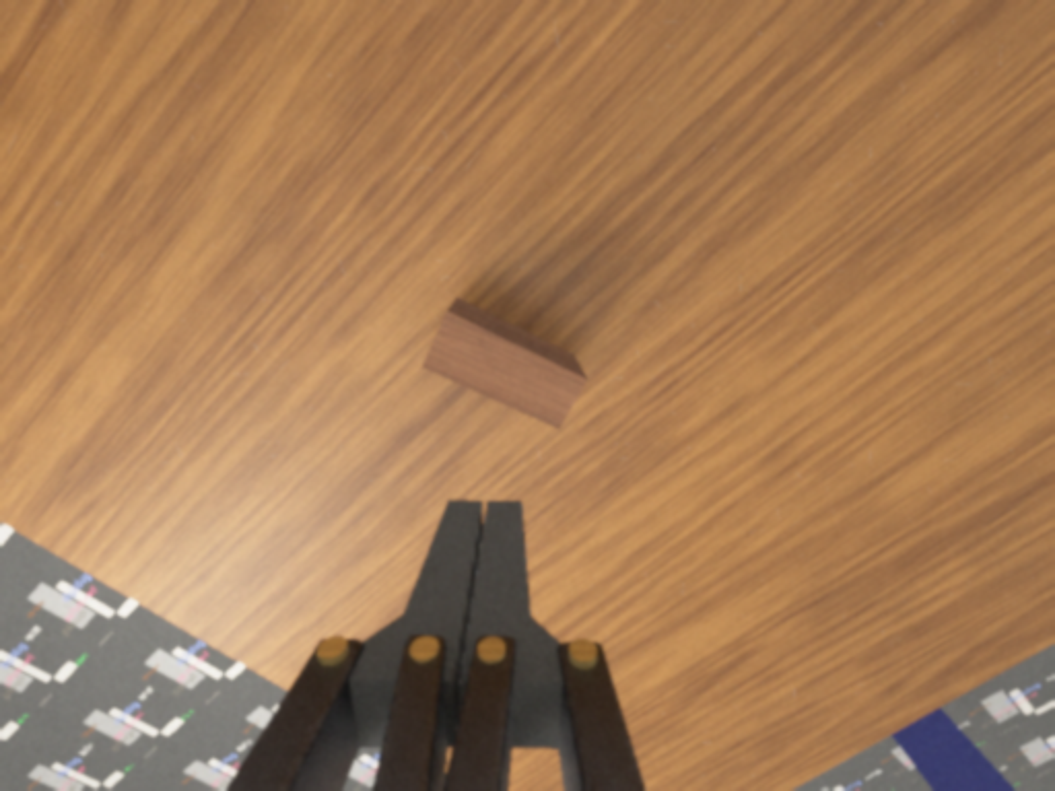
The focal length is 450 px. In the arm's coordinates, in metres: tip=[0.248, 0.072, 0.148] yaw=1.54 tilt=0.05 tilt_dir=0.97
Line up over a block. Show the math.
Block: at (505, 363)
Where the gripper would land: (496, 375)
Offset right in the picture ≈ 0.006 m
Offset up in the picture ≈ 0.007 m
Picture right, in the arm's axes = (cos(yaw), sin(yaw)) = (cos(1.54), sin(1.54)) = (0.031, 1.000)
Picture up, in the arm's axes = (-sin(yaw), cos(yaw)) = (-1.000, 0.031)
Move = offset right × picture right + offset up × picture up = 0.006 × (0.031, 1.000) + 0.007 × (-1.000, 0.031) = (-0.007, 0.006) m
Goal = tip + move = (0.248, 0.072) + (-0.007, 0.006) = (0.241, 0.078) m
Length of the move = √((-0.007)² + 0.006²) = 0.009 m
Lined up to begin with (within 0.02 m)? 0.009 < 0.02, so yes
